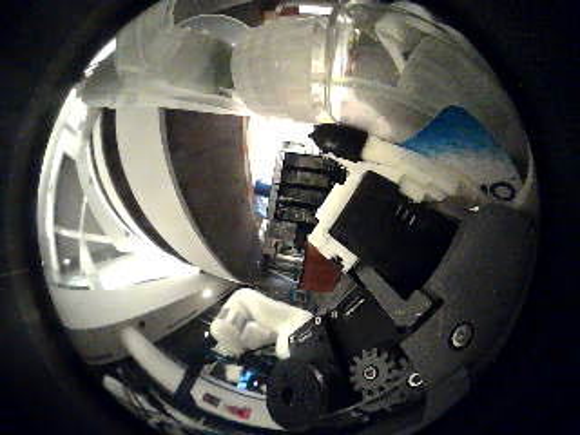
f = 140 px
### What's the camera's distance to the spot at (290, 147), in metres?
3.486 metres

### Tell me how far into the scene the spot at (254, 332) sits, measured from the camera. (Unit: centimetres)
29.4 centimetres

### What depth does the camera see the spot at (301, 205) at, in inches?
136.0 inches

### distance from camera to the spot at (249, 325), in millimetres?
307 millimetres

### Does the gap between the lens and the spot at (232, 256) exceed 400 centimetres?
no

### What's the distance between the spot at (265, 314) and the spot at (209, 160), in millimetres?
1851 millimetres

